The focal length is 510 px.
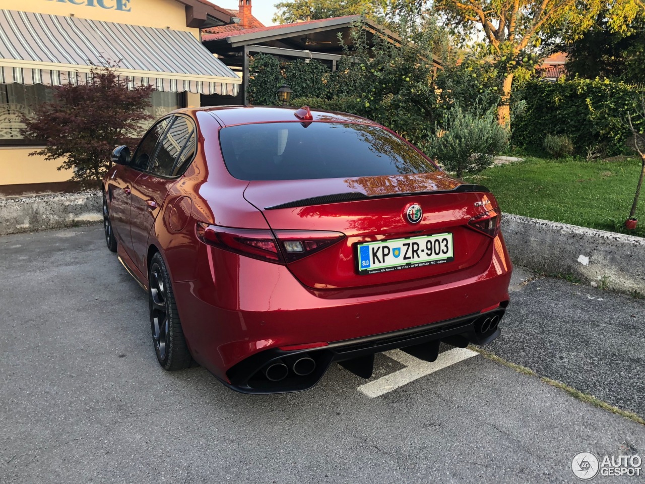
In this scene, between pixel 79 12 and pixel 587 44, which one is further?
pixel 587 44

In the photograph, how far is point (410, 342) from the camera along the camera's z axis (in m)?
2.52

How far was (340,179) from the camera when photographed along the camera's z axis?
2666mm

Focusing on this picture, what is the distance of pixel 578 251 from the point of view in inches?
182

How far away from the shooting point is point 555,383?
9.71ft

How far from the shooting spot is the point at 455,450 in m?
2.37

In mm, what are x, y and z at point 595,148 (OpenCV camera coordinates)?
(7046, -2409, 13211)

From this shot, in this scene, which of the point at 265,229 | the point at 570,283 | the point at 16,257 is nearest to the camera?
the point at 265,229

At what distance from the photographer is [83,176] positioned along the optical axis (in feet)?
26.6

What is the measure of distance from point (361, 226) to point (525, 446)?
129 centimetres

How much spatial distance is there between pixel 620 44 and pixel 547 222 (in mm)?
16472

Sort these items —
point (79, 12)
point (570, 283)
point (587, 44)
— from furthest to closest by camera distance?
point (587, 44), point (79, 12), point (570, 283)

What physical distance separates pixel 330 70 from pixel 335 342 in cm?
1371

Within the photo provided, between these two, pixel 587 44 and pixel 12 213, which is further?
pixel 587 44

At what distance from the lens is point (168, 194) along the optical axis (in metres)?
3.00

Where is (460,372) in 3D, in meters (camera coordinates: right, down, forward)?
(0.83, 0.79, 3.10)

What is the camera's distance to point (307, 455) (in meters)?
2.35

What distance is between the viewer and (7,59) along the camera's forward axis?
8.34 meters

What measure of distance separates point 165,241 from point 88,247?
3.66 m

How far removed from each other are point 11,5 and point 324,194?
10.6 m

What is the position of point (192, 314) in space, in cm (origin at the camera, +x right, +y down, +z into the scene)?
(-65, 37, 257)

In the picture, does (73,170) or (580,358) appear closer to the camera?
(580,358)

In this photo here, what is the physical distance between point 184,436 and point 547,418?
183 centimetres
